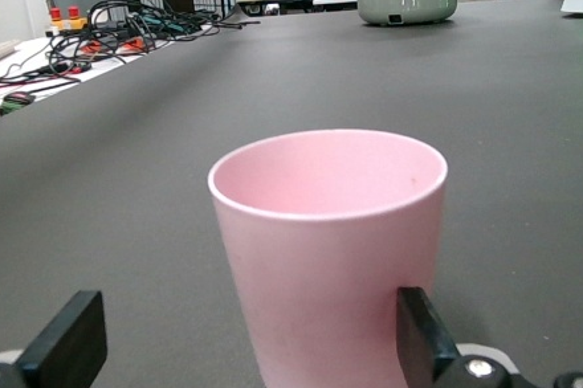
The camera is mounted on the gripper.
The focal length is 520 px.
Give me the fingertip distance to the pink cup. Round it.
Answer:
Around 2 in, I'd say.
